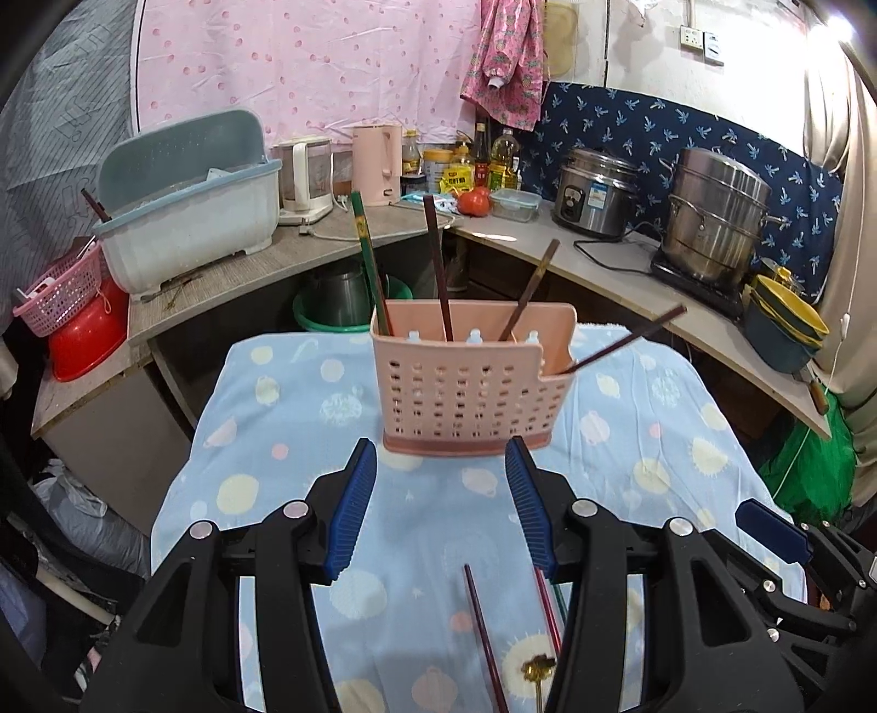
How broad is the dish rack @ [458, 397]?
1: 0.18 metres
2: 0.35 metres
1
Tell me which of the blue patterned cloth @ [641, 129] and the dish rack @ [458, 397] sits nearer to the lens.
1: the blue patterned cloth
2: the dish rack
2
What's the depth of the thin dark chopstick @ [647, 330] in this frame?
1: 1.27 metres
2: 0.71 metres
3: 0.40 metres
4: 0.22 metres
4
